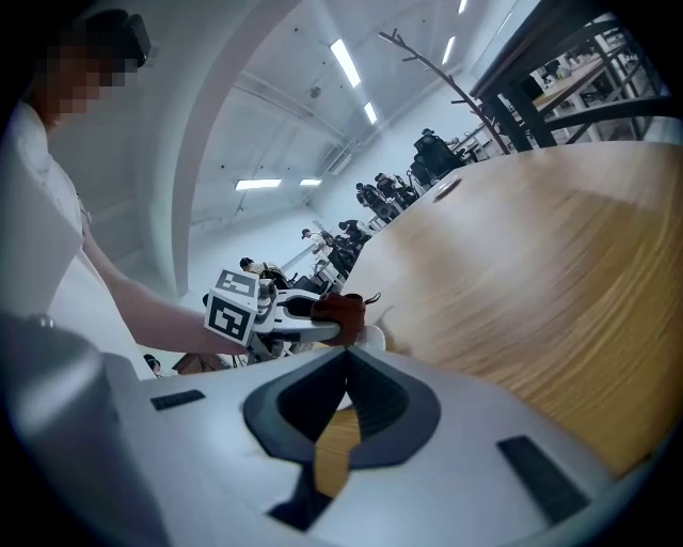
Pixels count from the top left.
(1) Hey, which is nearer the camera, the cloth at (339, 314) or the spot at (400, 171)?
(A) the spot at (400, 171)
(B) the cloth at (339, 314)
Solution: B
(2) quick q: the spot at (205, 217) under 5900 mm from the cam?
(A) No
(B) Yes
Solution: B
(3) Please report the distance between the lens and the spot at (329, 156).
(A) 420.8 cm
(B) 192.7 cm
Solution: A
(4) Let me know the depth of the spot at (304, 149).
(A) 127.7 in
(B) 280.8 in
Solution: A
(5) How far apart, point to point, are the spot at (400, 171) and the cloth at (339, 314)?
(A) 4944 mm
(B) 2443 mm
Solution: A
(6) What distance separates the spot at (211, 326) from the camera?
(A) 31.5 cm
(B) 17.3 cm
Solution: B
